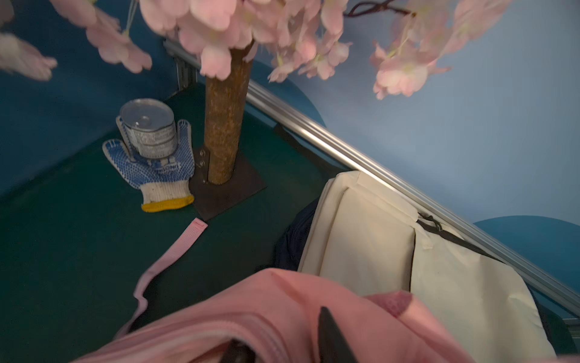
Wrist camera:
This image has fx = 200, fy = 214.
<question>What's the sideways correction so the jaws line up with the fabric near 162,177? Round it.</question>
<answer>I'd say 20cm left.</answer>
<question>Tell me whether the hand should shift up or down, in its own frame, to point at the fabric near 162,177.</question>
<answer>It's down in the gripper's frame.</answer>
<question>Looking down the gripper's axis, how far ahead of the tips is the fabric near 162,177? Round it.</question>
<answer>Close to 24cm.</answer>
